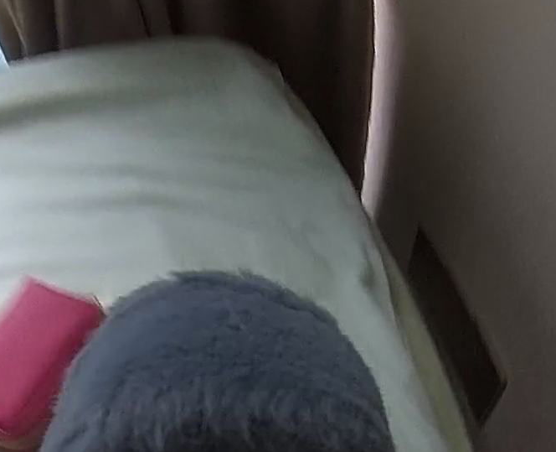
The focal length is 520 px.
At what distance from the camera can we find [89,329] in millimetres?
279

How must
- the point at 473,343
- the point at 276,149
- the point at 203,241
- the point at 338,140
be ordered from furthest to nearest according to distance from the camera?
the point at 338,140 > the point at 473,343 > the point at 276,149 > the point at 203,241

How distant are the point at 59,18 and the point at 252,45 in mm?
280

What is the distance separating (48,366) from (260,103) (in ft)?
1.085

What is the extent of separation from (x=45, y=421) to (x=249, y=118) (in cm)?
33.0

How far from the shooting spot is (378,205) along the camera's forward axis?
776 mm

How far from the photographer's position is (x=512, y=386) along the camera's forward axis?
446 mm

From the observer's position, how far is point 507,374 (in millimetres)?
459

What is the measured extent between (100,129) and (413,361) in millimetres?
367

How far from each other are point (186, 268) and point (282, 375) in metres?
0.288

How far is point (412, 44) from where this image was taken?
0.586 metres

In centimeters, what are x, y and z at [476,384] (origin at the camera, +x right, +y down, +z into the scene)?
(22.3, 16.3, 52.0)

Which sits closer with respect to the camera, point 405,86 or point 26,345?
point 26,345

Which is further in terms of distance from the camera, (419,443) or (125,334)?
(419,443)

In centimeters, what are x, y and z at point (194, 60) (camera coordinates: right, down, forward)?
(-8.6, -18.6, 55.0)

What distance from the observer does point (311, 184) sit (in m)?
0.419

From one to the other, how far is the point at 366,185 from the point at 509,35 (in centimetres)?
42.8

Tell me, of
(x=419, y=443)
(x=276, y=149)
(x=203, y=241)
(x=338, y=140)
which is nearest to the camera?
(x=419, y=443)

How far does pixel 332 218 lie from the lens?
39.0cm

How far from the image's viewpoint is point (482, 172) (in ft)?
1.591

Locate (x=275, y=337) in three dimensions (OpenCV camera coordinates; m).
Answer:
(0.000, 0.018, 0.081)

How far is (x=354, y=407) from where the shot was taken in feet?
0.242
